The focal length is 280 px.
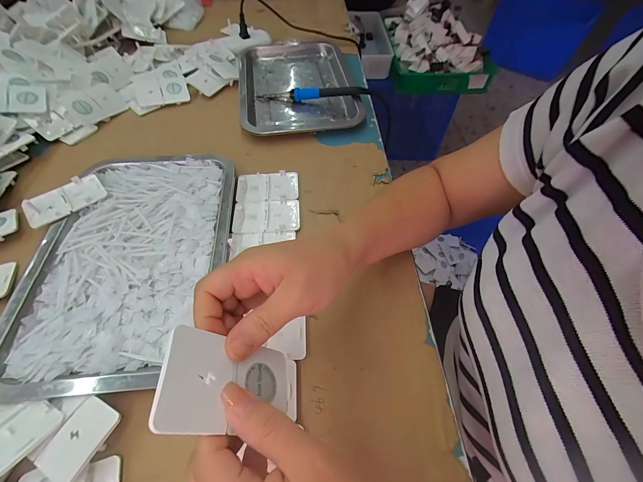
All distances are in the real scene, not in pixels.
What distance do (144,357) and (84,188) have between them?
0.250 meters

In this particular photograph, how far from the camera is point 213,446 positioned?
0.143m

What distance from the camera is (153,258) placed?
328mm

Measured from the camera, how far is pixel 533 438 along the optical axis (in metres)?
0.181

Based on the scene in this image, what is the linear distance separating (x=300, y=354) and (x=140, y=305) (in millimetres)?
179

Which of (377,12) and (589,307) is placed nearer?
(589,307)

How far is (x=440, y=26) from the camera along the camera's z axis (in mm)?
1264

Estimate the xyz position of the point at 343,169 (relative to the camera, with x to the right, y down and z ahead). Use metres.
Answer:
(0.034, -0.109, 0.430)

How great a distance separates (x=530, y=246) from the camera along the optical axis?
0.210 metres

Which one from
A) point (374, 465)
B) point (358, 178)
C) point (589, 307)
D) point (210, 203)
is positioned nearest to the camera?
point (589, 307)

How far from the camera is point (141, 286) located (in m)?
0.310

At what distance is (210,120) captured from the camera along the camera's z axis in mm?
504

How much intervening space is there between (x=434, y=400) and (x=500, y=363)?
79mm

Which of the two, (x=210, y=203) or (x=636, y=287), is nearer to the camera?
(x=636, y=287)

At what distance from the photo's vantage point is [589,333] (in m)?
0.175

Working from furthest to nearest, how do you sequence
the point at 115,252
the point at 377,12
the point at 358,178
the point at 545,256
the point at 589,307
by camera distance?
the point at 377,12 > the point at 358,178 > the point at 115,252 > the point at 545,256 > the point at 589,307

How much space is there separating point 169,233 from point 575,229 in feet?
1.282

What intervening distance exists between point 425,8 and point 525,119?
4.896ft

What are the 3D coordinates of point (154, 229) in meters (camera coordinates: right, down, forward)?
(-0.207, -0.014, 0.352)

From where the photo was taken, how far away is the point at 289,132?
455 mm

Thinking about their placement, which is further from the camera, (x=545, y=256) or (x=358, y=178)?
(x=358, y=178)

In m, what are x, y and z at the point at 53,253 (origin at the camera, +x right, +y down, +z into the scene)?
(-0.314, 0.015, 0.331)

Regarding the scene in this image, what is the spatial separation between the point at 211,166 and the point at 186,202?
0.070 metres
